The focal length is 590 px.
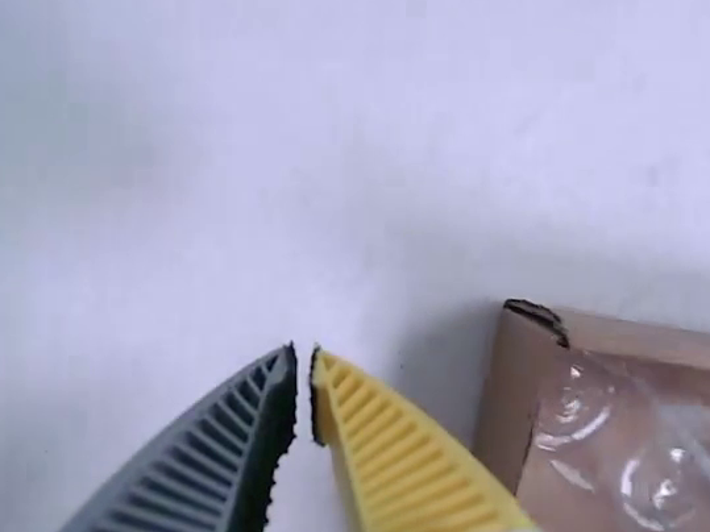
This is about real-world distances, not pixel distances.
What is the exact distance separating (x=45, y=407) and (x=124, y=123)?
0.106 meters

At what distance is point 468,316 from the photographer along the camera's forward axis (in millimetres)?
221

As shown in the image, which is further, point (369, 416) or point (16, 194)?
point (16, 194)

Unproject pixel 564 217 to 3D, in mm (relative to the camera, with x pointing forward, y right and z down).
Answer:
(221, 77, -18)

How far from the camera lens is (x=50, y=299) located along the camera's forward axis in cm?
21.1

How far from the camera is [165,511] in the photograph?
0.085 meters

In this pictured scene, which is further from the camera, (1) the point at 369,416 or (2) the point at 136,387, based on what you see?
(2) the point at 136,387

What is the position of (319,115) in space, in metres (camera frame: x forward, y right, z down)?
(0.215, -0.013, -0.054)

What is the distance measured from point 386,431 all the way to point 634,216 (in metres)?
0.159

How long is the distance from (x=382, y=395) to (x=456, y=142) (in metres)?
0.129

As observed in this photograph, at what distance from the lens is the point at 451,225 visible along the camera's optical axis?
22.1 centimetres

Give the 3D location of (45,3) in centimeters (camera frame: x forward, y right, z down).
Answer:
(20.5, -10.7, -9.1)

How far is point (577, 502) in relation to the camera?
0.660 ft

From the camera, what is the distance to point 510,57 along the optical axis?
8.62 inches

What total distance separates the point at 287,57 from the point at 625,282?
0.487 ft

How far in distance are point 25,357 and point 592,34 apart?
23.6 centimetres

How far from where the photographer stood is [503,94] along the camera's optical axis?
0.220 meters

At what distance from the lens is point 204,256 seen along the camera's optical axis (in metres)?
0.214

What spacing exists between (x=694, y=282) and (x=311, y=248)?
5.66 inches

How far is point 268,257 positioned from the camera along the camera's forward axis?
0.712ft

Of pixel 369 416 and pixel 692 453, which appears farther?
pixel 692 453
